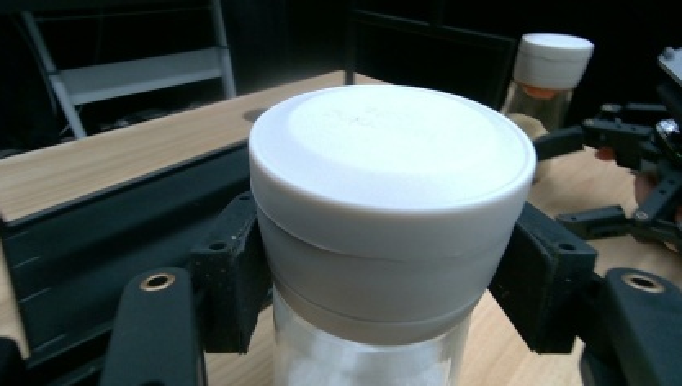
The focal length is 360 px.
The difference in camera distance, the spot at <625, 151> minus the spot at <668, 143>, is 3.6 centimeters.
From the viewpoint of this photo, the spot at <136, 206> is 36.6 centimeters away.
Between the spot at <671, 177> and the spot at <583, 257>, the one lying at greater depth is the spot at <671, 177>.
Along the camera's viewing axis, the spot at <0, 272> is 29.4 centimeters out.
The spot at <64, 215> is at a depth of 35.3 centimeters.
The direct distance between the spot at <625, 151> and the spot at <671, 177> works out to 4.4 centimeters.
